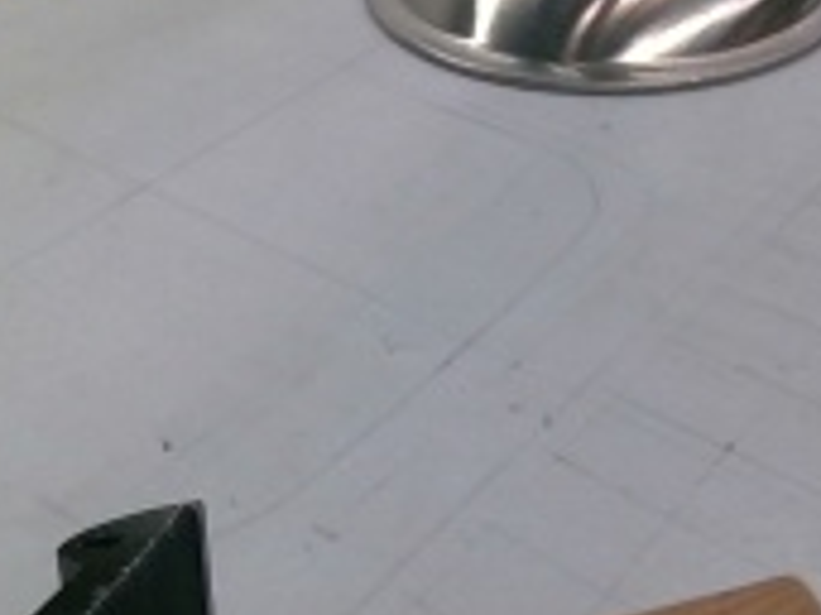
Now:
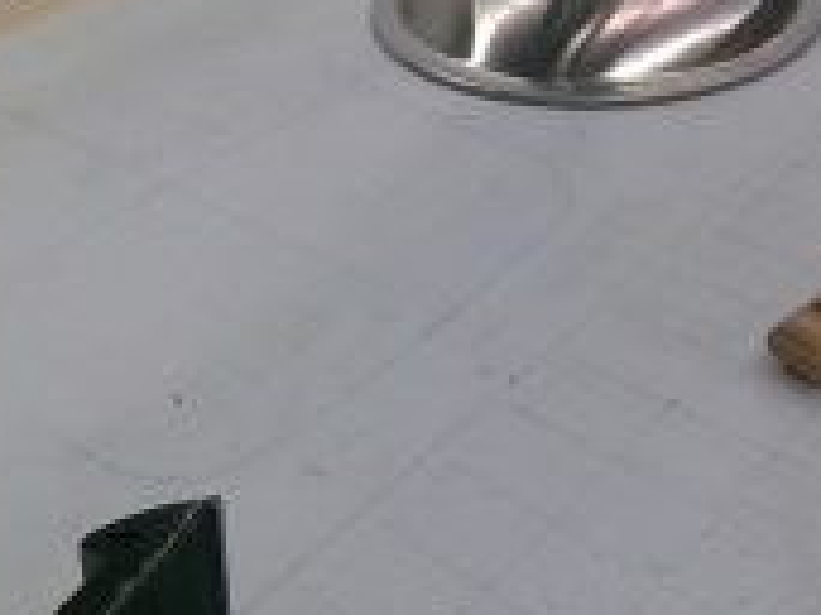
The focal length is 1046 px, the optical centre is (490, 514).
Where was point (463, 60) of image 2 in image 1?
[466, 39]
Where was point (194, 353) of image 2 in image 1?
[183, 387]
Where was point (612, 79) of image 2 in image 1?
[629, 62]
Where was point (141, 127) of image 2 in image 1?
[113, 117]
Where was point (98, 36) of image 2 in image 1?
[61, 11]
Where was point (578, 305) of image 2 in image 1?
[615, 327]
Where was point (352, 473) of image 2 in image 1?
[371, 534]
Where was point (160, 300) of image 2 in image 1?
[142, 324]
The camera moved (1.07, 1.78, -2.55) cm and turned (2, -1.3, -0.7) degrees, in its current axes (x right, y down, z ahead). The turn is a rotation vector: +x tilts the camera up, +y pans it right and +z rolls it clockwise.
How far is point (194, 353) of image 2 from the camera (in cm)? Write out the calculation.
Match in image 1: (183, 387)
Lens distortion: small
Without the rotation = (183, 387) rotated by (-2, 1.3, 0.7) degrees = (211, 421)
Shift in y = 421 - 353 = 68 px
Pixels from centre = 421 - 514 = -93 px
Depth = (focal length * move down - pixels from centre * move ahead) / shift = (1046 * 1.78 - (-93) * (-2.55)) / 68 = (1861.88 - 237.15) / 68 = 1624.73 / 68 = 23.9 cm
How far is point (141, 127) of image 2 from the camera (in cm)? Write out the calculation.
Match in image 1: (113, 117)
Lens distortion: small
Without the rotation = (113, 117) rotated by (-2, 1.3, 0.7) degrees = (149, 157)
Shift in y = 157 - 127 = 30 px
Pixels from centre = 157 - 514 = -357 px
Depth = (focal length * move down - pixels from centre * move ahead) / shift = (1046 * 1.78 - (-357) * (-2.55)) / 30 = (1861.88 - 910.35) / 30 = 951.53 / 30 = 31.7 cm
